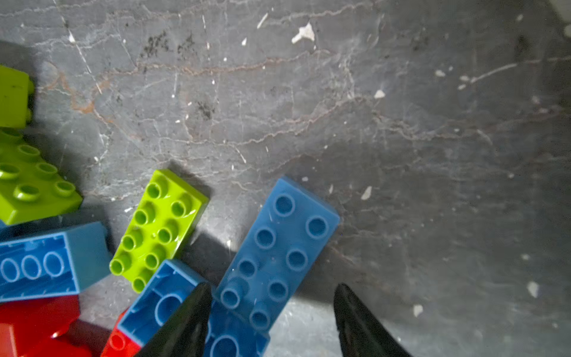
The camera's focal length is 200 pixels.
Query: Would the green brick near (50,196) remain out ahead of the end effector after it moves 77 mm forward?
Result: No
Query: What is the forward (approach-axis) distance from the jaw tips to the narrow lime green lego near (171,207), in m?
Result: 0.026
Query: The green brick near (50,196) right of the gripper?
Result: No
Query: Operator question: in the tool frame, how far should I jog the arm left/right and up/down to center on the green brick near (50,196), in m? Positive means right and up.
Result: [-0.126, 0.028]
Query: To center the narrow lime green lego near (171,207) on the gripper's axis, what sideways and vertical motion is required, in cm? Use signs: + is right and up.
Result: [-5.2, 2.8]
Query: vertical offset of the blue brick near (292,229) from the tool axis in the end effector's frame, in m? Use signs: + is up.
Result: 0.028
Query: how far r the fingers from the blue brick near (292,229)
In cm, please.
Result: 3.1
